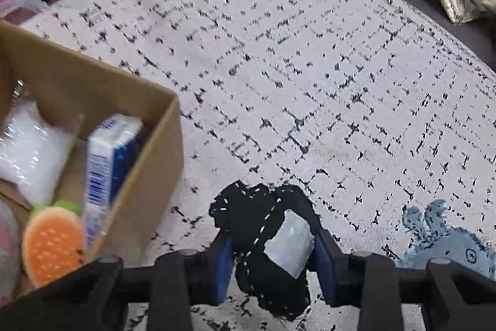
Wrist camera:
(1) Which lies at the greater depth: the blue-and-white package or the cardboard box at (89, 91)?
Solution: cardboard box
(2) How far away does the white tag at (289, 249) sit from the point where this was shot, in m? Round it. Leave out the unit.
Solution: 0.13
